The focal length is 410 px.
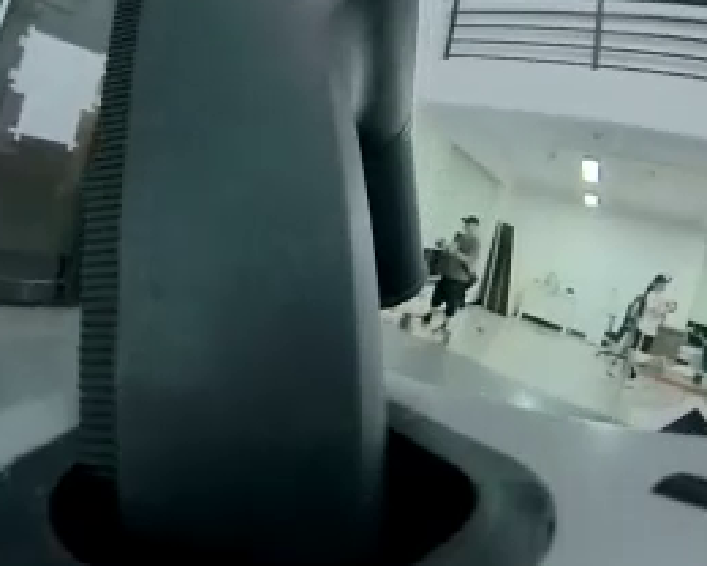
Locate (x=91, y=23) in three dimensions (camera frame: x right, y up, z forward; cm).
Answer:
(-139.4, 136.3, 159.5)

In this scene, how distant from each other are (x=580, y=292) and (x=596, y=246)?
2.903ft

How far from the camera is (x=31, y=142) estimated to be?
1630 millimetres

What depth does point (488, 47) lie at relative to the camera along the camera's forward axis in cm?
382.7

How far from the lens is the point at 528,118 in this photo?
384.5 cm

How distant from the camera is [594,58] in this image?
3.31m

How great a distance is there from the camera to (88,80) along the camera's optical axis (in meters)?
1.74

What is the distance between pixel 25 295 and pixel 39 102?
1141mm

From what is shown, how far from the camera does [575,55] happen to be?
342.1 cm

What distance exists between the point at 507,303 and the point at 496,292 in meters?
0.30

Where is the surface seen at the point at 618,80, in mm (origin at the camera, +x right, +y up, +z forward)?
(2491, 1632, 3240)

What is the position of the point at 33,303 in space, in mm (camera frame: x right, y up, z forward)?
(-1842, -229, 2003)

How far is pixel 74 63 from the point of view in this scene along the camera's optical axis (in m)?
1.63

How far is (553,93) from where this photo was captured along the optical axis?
3544 mm

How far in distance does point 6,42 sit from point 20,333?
153.2 cm

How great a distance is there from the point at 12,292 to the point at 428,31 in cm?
438.4

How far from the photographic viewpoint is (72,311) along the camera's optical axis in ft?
7.11
